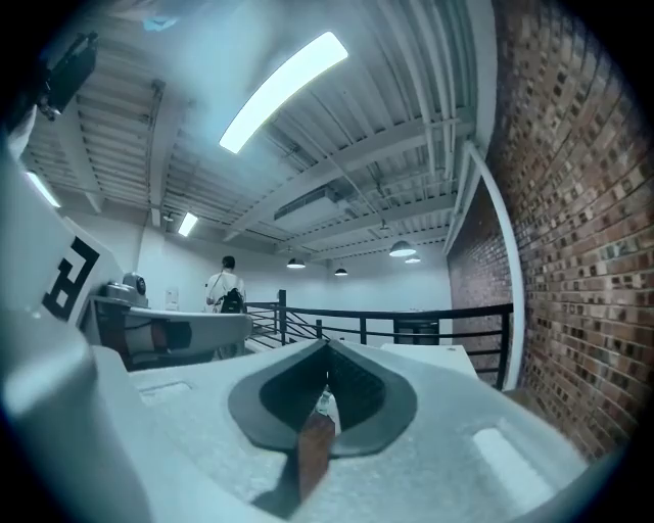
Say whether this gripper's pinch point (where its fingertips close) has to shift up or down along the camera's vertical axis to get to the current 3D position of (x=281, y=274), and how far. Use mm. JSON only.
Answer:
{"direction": "down", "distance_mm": 386}

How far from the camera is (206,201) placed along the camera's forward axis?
2614mm

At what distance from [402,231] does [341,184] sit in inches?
120.21

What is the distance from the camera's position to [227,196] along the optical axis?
101.35 inches

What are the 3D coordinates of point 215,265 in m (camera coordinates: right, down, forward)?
(-3.223, 0.071, 3.783)

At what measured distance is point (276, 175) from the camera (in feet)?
7.258

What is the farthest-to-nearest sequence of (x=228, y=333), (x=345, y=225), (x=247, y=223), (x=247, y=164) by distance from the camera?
(x=345, y=225), (x=247, y=223), (x=247, y=164), (x=228, y=333)

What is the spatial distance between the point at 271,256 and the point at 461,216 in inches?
218.64

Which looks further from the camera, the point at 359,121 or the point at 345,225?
the point at 345,225

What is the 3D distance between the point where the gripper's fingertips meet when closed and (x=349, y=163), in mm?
2051

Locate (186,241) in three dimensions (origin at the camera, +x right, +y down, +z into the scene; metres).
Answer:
(-3.791, -0.559, 3.218)

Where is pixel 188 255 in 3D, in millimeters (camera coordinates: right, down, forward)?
(-3699, -176, 3228)

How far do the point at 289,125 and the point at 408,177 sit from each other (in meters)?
1.741

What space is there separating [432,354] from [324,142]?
7.981 feet

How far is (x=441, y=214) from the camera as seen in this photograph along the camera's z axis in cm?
340.3

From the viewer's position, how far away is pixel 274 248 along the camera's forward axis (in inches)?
216.10

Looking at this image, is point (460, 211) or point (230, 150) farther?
point (460, 211)

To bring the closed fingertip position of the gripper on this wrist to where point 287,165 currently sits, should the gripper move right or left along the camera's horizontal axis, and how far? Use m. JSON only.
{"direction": "left", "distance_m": 0.612}

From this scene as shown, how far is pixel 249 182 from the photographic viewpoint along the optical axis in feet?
7.541

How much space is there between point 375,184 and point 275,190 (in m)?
1.740

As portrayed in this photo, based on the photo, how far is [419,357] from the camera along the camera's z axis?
82.7 cm

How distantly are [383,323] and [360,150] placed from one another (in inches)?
250.66

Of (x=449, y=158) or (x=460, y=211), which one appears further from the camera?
(x=460, y=211)

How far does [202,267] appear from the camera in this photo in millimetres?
3508

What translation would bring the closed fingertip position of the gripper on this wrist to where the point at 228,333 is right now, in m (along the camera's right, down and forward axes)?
(-0.080, 0.008, 0.005)

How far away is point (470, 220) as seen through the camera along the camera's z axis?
1978 mm

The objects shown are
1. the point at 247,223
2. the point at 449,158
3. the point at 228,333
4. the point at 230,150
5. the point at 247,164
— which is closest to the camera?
the point at 228,333
